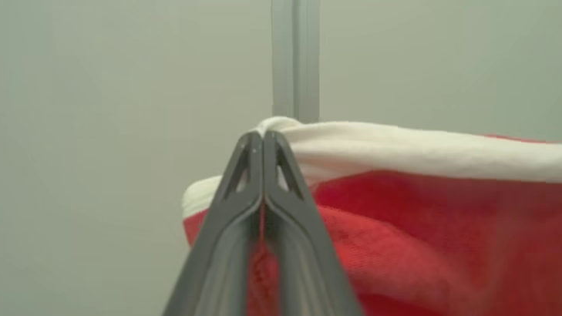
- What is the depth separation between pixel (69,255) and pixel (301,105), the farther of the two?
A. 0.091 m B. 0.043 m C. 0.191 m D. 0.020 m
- A
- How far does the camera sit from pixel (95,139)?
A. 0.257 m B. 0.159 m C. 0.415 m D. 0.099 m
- C
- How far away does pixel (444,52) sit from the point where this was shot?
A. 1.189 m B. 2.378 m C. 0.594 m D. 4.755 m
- C
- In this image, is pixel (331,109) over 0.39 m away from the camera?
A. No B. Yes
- B
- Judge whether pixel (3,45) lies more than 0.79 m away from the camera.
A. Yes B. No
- B
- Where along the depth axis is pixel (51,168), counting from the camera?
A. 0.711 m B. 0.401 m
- B
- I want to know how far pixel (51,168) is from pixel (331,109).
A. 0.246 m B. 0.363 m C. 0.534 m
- B
